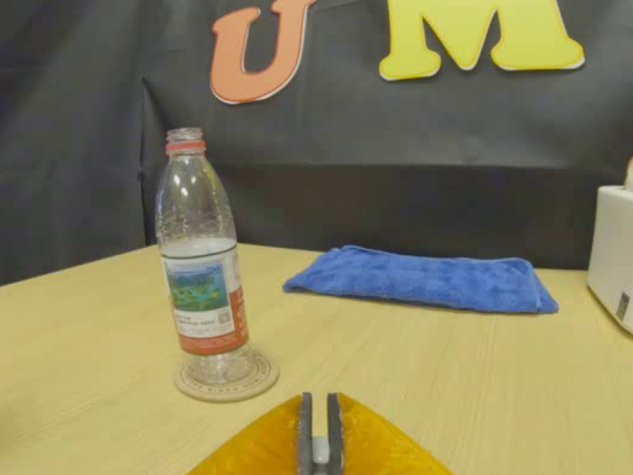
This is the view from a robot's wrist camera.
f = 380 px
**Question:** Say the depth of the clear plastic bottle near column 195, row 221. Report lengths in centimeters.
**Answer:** ~26.9 centimetres

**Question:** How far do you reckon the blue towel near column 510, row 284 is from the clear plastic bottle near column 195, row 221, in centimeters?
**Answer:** ~40.7 centimetres

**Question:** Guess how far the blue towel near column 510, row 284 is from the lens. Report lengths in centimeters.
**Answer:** ~47.2 centimetres

